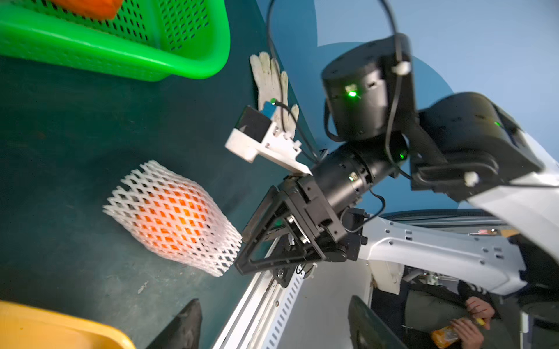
(1) Say the green basket @ (164, 38) is blown rightward. Does it drift toward the edge or the middle of the image? Return JSON.
Solution: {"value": "the middle"}
(2) The green basket @ (164, 38) never gets reached by a sideways scan starting at the image centre if the scan goes which way, right or left? Return JSON.
Solution: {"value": "right"}
